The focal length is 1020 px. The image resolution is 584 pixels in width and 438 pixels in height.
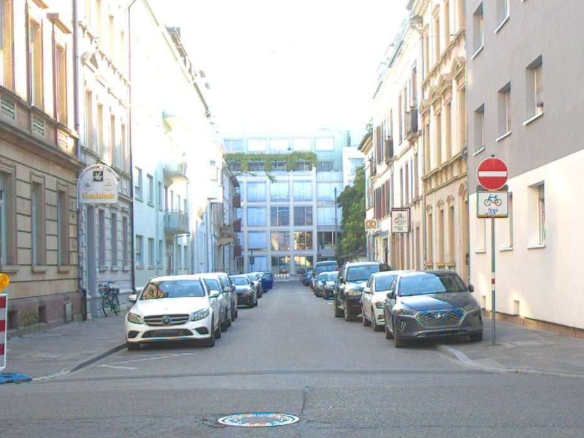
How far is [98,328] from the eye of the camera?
91.2 feet

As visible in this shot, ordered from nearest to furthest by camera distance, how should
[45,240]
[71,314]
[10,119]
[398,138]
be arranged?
[10,119]
[45,240]
[71,314]
[398,138]

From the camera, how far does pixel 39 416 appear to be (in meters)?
10.3

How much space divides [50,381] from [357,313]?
672 inches

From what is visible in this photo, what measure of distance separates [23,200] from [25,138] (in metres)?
1.57

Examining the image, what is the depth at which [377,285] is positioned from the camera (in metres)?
27.1

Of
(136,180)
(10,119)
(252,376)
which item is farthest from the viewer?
(136,180)

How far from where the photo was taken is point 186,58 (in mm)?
64669

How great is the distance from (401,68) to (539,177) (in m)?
28.3

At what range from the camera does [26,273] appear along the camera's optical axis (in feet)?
80.9

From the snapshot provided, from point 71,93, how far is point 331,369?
1725 centimetres

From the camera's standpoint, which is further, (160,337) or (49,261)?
(49,261)

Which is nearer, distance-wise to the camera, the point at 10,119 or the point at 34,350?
the point at 34,350

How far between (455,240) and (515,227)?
388 inches

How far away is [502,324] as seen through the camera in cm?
2464

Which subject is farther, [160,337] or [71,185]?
[71,185]

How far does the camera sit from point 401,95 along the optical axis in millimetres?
50536

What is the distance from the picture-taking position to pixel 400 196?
51.8 m

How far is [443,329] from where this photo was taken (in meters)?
19.9

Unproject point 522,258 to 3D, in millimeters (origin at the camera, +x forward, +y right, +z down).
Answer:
(24051, 5472, 893)

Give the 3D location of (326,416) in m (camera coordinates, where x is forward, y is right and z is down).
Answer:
(9.74, 0.33, 1.81)

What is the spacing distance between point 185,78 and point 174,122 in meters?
9.52

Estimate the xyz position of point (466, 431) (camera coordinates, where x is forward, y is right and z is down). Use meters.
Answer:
(8.94, 1.55, 1.79)
